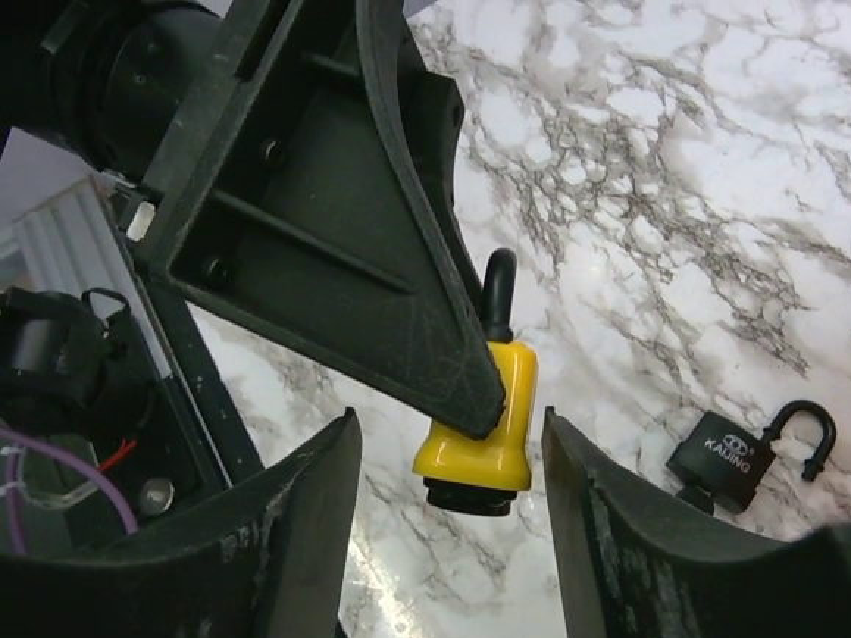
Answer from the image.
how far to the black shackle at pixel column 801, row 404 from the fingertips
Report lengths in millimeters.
Roughly 347 mm
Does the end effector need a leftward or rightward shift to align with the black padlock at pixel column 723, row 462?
Right
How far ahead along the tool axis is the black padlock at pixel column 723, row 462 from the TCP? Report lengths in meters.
Roughly 0.108 m
